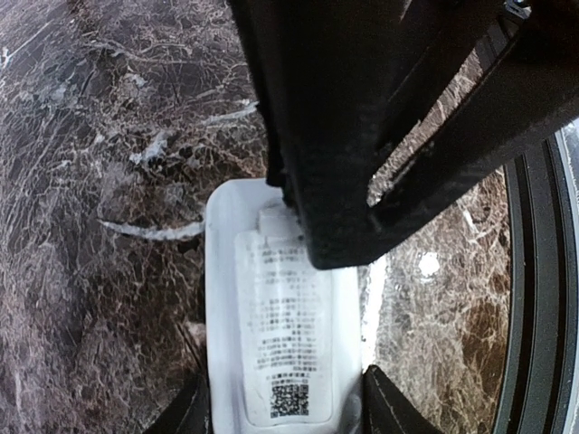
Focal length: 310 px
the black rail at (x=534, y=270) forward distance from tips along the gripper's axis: 3.4 cm
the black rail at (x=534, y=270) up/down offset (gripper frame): Up 1.6 cm
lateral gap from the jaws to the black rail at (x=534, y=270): Right 12.1 cm
